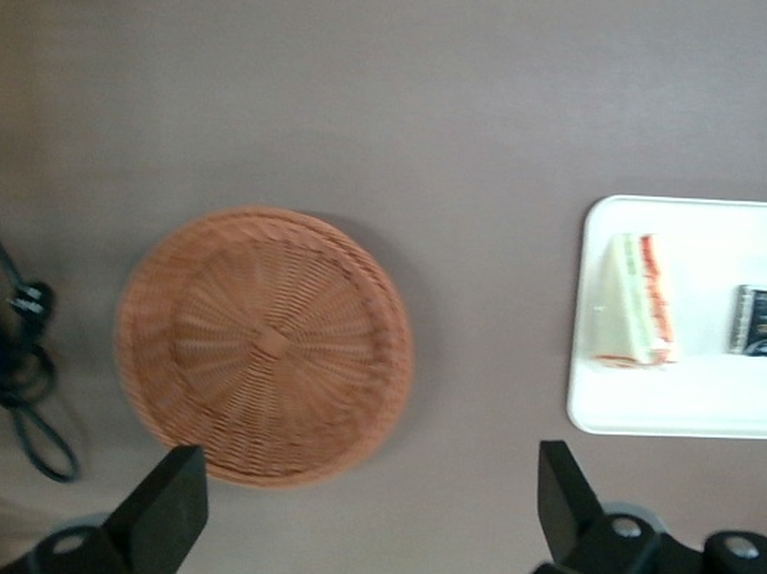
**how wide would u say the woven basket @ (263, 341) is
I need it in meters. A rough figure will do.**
Close to 0.29 m.

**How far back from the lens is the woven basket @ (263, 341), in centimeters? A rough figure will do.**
Depth: 60 cm.

